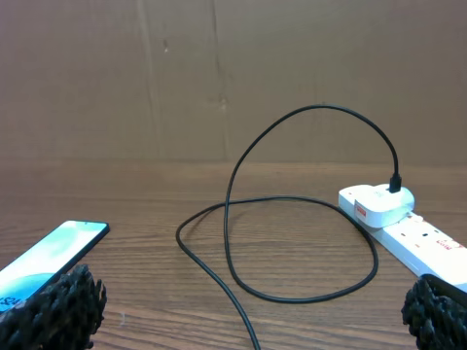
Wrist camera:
(1) What's the left-right separation from the fingertips to the phone at (60, 249)?
Solution: Just about 26 centimeters left.
(2) please estimate depth for the power strip at (421, 246)
Solution: It's 35 centimeters away.
(3) what's the forward distance to the phone at (60, 249) from the fingertips along the approach axis
Solution: About 25 centimeters, forward only.
(4) How far does the power strip at (421, 246) sit to either side of the jaws?
Solution: Approximately 18 centimeters right.
